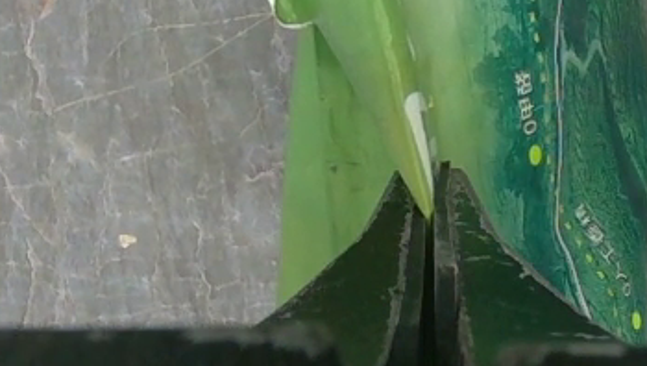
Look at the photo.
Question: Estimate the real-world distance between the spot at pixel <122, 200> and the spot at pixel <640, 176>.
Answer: Around 26.2 cm.

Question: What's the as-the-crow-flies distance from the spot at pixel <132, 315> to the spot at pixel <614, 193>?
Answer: Around 27.7 cm.

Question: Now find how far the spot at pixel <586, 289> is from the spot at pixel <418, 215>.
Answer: Around 8.7 cm.

